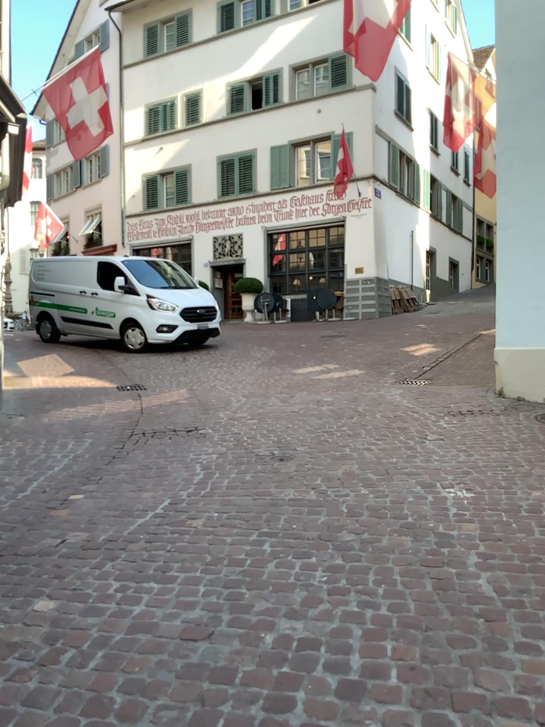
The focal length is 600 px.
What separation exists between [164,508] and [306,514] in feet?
2.77

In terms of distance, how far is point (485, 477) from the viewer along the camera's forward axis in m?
3.73

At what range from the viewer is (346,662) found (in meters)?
2.01

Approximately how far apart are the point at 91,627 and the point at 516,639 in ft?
5.16

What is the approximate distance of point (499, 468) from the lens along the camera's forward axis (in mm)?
3883

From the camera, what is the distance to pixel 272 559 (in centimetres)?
278

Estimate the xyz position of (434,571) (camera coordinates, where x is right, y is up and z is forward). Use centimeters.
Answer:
(69, -90, 258)

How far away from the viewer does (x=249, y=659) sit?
2.06 m

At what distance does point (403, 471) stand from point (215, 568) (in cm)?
164

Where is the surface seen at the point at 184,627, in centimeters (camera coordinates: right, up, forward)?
(-34, -101, 227)

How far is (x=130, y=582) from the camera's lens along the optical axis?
8.71 feet

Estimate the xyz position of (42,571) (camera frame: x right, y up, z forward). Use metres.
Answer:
(-1.09, -0.99, 2.83)

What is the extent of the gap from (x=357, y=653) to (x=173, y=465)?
248 centimetres

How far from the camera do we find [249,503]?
3516 millimetres

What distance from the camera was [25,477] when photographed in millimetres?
4148

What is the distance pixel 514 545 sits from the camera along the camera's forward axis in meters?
2.80
